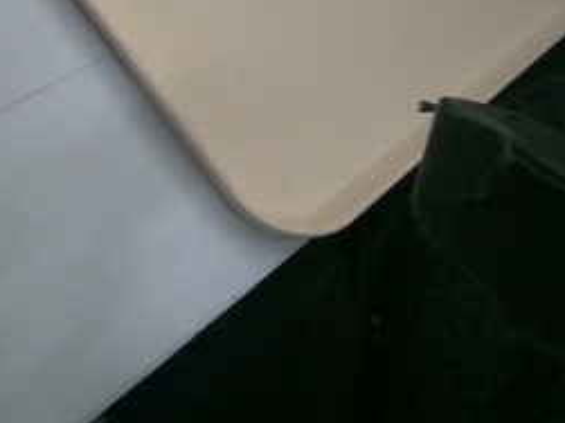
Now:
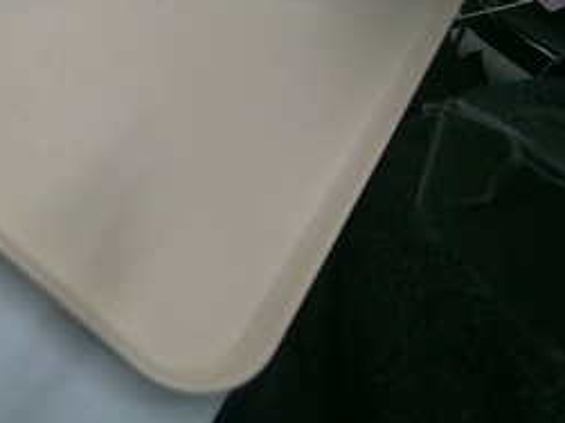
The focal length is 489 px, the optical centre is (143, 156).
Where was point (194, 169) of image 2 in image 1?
[313, 62]
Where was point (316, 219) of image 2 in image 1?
[414, 136]
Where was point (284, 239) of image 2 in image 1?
[380, 144]
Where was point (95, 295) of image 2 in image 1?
[206, 136]
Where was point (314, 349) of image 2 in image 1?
[369, 263]
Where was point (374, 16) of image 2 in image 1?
out of view
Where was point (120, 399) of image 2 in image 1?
[208, 223]
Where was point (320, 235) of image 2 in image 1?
[416, 148]
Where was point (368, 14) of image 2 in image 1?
out of view
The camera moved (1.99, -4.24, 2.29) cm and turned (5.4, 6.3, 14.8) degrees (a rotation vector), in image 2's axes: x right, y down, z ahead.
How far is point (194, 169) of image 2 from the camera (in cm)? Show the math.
Same point in image 1: (313, 62)
Lens distortion: small
Without the rotation = (313, 62) rotated by (-5.4, -6.3, -14.8) degrees = (231, 79)
Shift in y = 79 - 169 = -90 px
Pixels from centre = 79 - 156 = -77 px
Depth = (focal length · move down - pixels from centre · move ahead) / shift = (489 · (-4.24) - (-77) · 2.29) / (-90) = (-2073.36 - (-176.33)) / (-90) = -1897.03 / (-90) = 21.1 cm
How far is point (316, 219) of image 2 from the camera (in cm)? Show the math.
Same point in image 1: (414, 136)
Lens distortion: small
Without the rotation = (414, 136) rotated by (-5.4, -6.3, -14.8) degrees = (339, 123)
Shift in y = 123 - 219 = -96 px
Pixels from centre = 123 - 156 = -33 px
Depth = (focal length · move down - pixels from centre · move ahead) / shift = (489 · (-4.24) - (-33) · 2.29) / (-96) = (-2073.36 - (-75.57)) / (-96) = -1997.79 / (-96) = 20.8 cm
